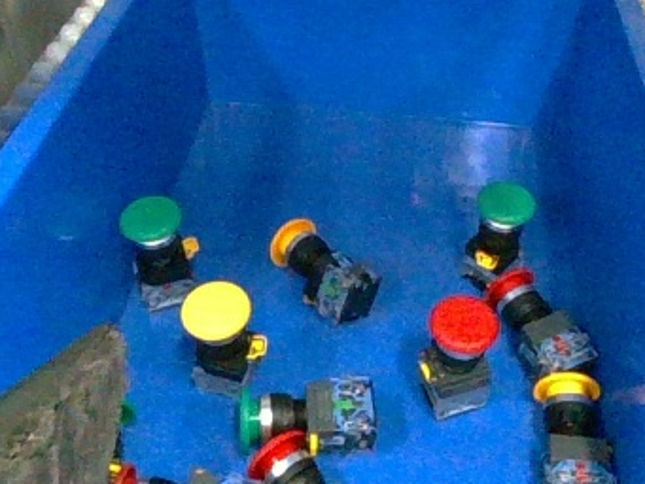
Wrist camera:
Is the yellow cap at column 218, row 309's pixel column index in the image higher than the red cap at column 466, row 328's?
No.
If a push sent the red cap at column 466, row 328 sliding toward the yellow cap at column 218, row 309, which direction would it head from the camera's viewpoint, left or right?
Left.
